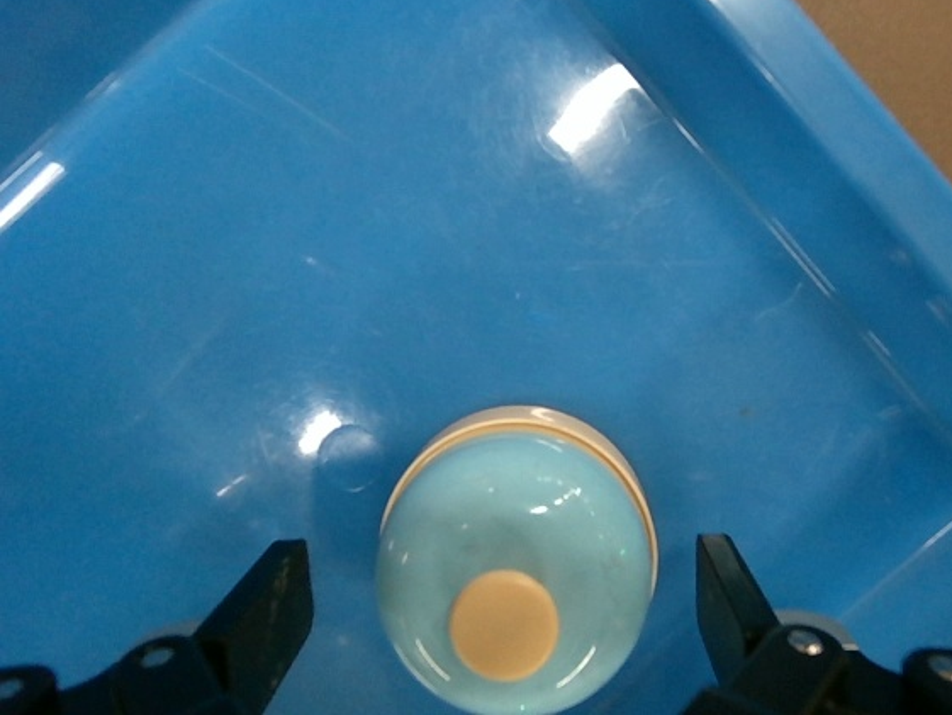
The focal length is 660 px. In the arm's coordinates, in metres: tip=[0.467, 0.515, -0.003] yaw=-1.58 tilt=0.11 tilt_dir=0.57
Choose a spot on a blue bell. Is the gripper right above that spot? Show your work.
Blue bell: pixel (518, 574)
Going straight down, the gripper lands at: (503, 549)
Error right in the image ≈ 0.007 m
Error up in the image ≈ 0.007 m (measured in the arm's xy plane; from this camera angle, the point appears below the landing spot)
Image right, in the arm's axes = (cos(yaw), sin(yaw)) = (cos(-1.58), sin(-1.58)) = (-0.009, -1.000)
Image up, in the arm's axes = (-sin(yaw), cos(yaw)) = (1.000, -0.009)
Move = error right × image right + error up × image up = 0.007 × (-0.009, -1.000) + 0.007 × (1.000, -0.009) = (0.007, -0.007) m
Goal = tip + move = (0.467, 0.515) + (0.007, -0.007) = (0.474, 0.508) m
Length of the move = √(0.007² + (-0.007)²) = 0.010 m
Lined up (within 0.02 m)? 0.010 < 0.02, so yes
